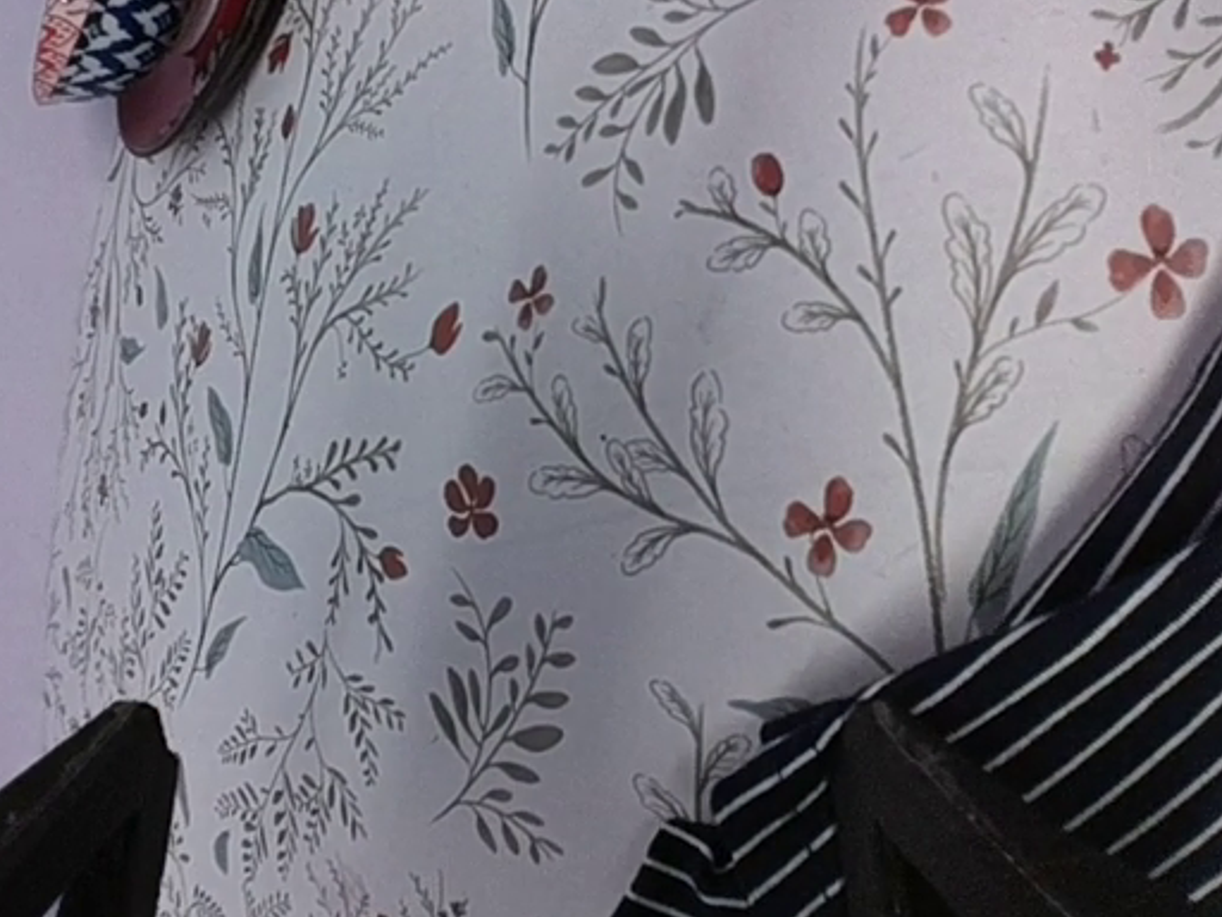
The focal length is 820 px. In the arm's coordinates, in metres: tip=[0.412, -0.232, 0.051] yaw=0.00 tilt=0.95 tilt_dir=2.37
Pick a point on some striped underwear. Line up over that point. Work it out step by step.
Striped underwear: pixel (1108, 717)
Where the gripper would land: (703, 685)
Offset right in the picture ≈ 0.067 m
Offset up in the picture ≈ 0.003 m
Picture right, in the arm's axes = (cos(yaw), sin(yaw)) = (cos(0.00), sin(0.00)) = (1.000, 0.000)
Picture up, in the arm's axes = (-sin(yaw), cos(yaw)) = (0.000, 1.000)
Move = offset right * picture right + offset up * picture up = 0.067 * (1.000, 0.000) + 0.003 * (0.000, 1.000) = (0.067, 0.003) m
Goal = tip + move = (0.412, -0.232) + (0.067, 0.003) = (0.479, -0.229) m
Distance to move = sqrt(0.067^2 + 0.003^2) = 0.067 m
Lined up to begin with (within 0.02 m)? 0.067 >= 0.02, so no
